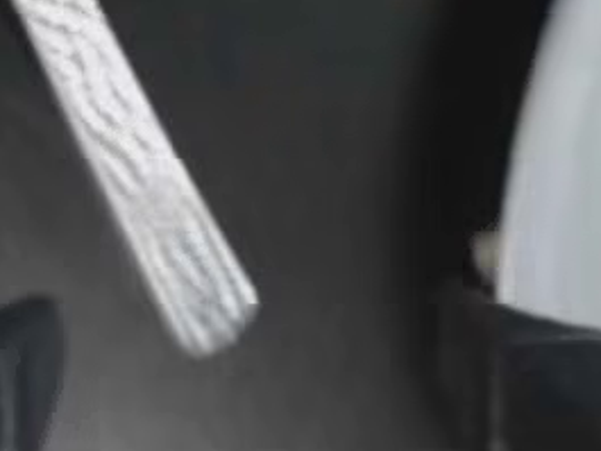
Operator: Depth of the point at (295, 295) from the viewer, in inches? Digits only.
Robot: 10.6
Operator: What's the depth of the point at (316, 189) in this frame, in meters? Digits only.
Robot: 0.261
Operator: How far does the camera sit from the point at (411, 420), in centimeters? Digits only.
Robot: 30.2
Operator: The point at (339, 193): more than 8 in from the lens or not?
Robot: Yes
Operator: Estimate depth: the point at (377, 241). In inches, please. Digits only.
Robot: 10.8
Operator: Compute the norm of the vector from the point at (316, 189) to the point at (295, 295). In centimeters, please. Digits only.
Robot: 2.2
